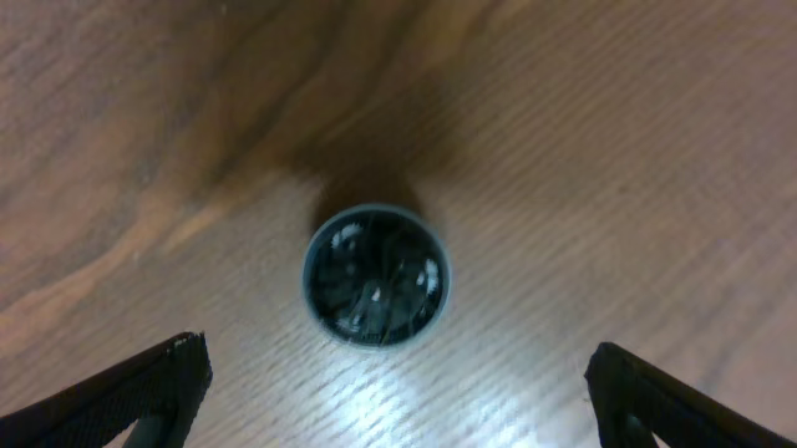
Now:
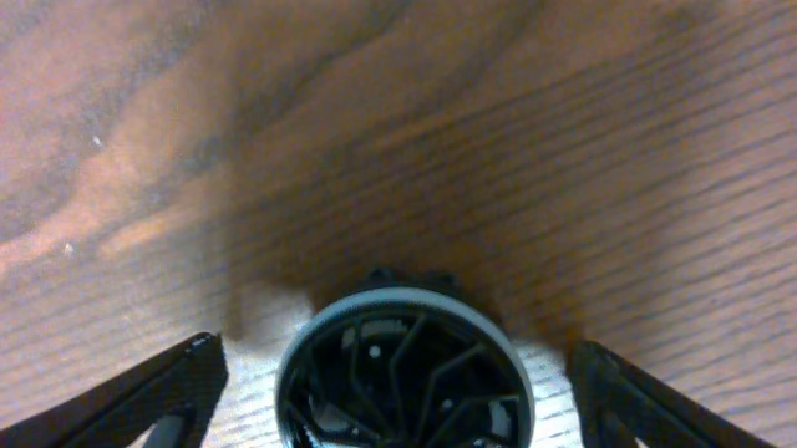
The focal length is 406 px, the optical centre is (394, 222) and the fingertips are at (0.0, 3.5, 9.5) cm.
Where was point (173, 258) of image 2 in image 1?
[211, 243]
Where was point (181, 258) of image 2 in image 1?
[216, 242]
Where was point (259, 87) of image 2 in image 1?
[246, 122]
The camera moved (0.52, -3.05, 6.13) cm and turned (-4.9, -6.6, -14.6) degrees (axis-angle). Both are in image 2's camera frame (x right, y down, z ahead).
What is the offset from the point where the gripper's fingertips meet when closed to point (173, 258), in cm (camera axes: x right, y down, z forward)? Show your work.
Same point in image 1: (211, 243)
Lens distortion: small
Without the rotation = (211, 243) rotated by (4.9, 6.6, 14.6) degrees = (269, 169)
Parallax in x = 269 − 173 = 96 px
Pixels from centre = 269 − 394 = -125 px
Depth = (focal length × move right − pixels from centre × move ahead) / parallax = (406 × 0.52 − (-125) × 6.13) / 96 = (211.12 − (-766.25)) / 96 = 977.37 / 96 = 10.2 cm
Right of the camera = (x − centre x) × depth / focal length = (173 − 394) × 10.2 / 406 = -5.6 cm
Down from the camera = (y − centre y) × depth / focal length = (258 − 222) × 10.2 / 406 = 0.9 cm
From the fingertips = (right, down, depth) − fingertips = (-5.6, 0.9, 10.2) − (0.0, 3.5, 9.5) = (-5.6, -2.6, 0.7) cm
Between the fingers? no
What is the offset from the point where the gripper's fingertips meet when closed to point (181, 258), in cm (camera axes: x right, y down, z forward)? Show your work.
Same point in image 1: (216, 242)
Lens distortion: small
Without the rotation = (216, 242) rotated by (4.9, 6.6, 14.6) degrees = (273, 169)
Parallax in x = 273 − 181 = 92 px
Pixels from centre = 273 − 394 = -121 px
Depth = (focal length × move right − pixels from centre × move ahead) / parallax = (406 × 0.52 − (-121) × 6.13) / 92 = (211.12 − (-741.73)) / 92 = 952.85 / 92 = 10.4 cm
Right of the camera = (x − centre x) × depth / focal length = (181 − 394) × 10.4 / 406 = -5.5 cm
Down from the camera = (y − centre y) × depth / focal length = (258 − 222) × 10.4 / 406 = 0.9 cm
From the fingertips = (right, down, depth) − fingertips = (-5.5, 0.9, 10.4) − (0.0, 3.5, 9.5) = (-5.5, -2.6, 0.9) cm
Between the fingers? no
